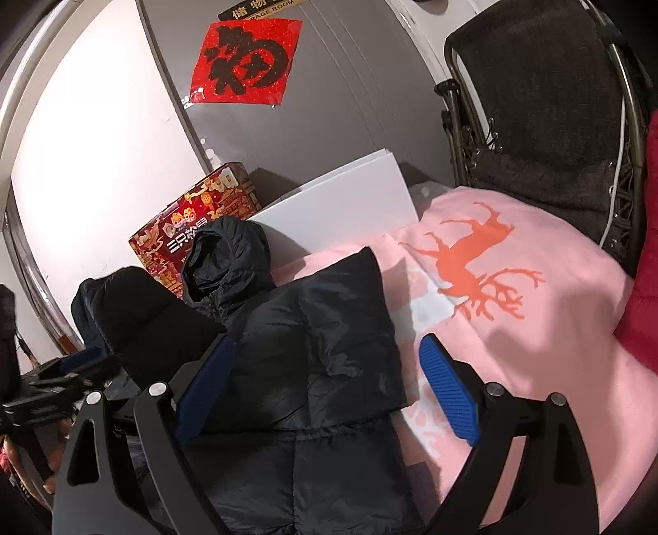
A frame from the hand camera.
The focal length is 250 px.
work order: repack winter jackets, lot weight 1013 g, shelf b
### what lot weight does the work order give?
1013 g

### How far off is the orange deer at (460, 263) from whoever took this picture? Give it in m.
0.270

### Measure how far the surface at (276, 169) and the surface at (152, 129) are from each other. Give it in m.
0.486

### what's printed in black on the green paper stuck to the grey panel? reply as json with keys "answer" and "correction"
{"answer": "a chinese-style character design", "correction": "the paper is red, not green"}

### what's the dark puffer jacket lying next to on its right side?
pink fabric with an animal print

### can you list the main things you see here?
black puffer jacket, pink fabric, red patterned box, white box-like object, red paper sign, black folding chair, gripper jaws

